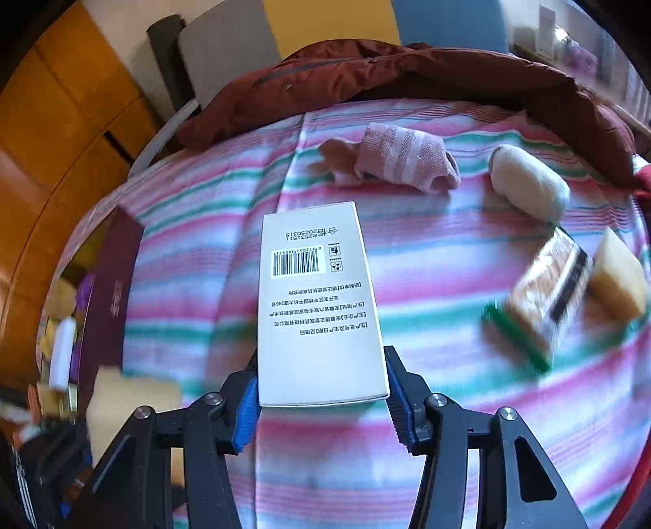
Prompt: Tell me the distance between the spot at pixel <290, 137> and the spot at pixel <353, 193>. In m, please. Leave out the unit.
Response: 0.14

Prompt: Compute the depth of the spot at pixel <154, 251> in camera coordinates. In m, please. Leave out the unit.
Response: 0.24

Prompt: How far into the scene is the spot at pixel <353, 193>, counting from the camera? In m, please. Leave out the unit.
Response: 0.19

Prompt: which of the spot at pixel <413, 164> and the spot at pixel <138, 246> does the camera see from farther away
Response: spot at pixel <138, 246>

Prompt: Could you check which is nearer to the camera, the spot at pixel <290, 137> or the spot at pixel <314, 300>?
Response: spot at pixel <314, 300>

